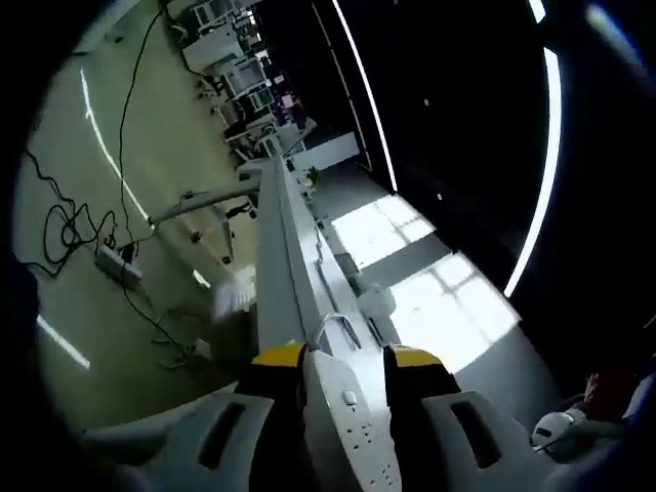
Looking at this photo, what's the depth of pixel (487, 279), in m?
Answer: 2.658 meters.
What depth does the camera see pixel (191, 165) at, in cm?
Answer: 129.9 centimeters.
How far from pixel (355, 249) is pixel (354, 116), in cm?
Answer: 325.8 centimeters.
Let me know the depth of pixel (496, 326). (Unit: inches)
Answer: 84.9 inches.
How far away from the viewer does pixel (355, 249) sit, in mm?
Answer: 3951 millimeters.
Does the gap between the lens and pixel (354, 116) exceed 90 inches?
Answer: Yes.
